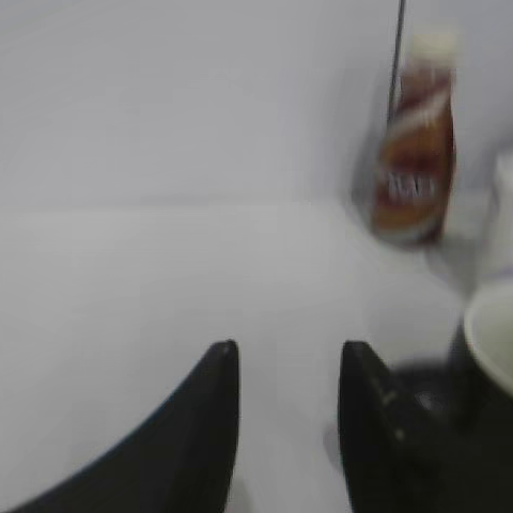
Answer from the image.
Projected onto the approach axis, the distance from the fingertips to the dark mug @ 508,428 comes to 47 mm.
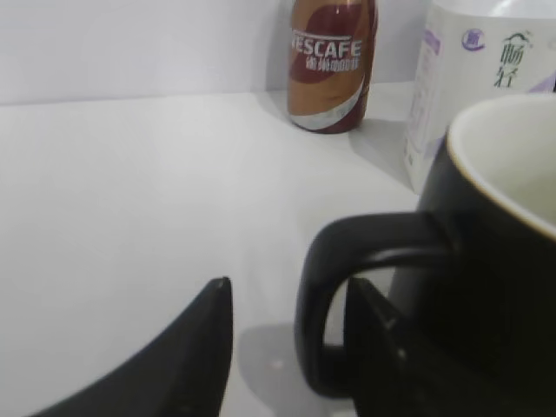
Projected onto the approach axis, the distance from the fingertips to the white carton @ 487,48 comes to 100 mm.
